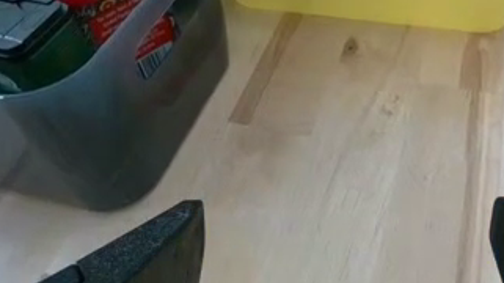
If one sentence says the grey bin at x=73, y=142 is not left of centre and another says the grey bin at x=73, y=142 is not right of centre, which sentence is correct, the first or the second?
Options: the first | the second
the second
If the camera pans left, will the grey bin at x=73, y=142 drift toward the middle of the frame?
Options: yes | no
yes
